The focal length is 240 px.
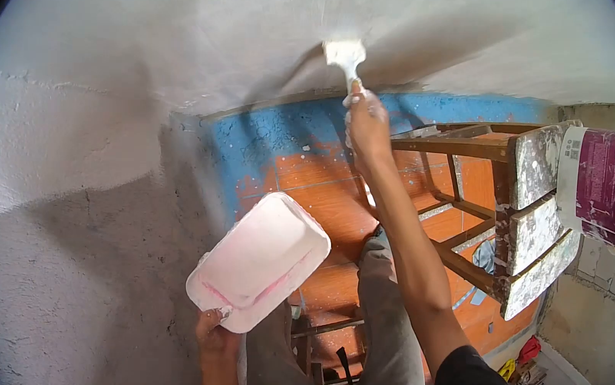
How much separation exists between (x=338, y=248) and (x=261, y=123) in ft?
1.93

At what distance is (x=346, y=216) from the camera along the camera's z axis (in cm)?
92.8

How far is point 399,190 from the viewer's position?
290 millimetres

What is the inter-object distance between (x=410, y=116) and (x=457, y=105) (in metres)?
0.28

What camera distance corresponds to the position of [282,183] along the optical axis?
89.1 cm

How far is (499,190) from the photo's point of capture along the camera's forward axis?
0.831 ft

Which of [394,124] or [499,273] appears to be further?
[394,124]

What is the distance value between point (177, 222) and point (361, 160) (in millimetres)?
458

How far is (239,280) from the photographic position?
341 mm

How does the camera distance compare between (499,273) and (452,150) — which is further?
(452,150)

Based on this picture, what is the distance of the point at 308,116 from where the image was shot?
2.806ft

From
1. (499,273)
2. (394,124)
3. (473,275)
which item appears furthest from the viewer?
(394,124)

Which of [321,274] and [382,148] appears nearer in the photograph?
[382,148]

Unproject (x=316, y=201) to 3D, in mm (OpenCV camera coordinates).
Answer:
(37, 33, 915)

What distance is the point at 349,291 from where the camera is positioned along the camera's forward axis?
99.3cm

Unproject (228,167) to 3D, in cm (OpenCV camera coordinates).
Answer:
(-29.9, -9.7, 86.2)

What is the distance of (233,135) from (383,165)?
2.308ft

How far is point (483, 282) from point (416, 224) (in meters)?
0.22

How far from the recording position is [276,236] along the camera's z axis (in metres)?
0.34

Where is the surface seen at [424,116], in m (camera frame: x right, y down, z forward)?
(0.495, -0.327, 0.883)

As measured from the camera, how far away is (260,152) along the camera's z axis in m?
0.87

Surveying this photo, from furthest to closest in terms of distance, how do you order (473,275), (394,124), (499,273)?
1. (394,124)
2. (473,275)
3. (499,273)

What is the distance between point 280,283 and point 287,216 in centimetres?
9.9
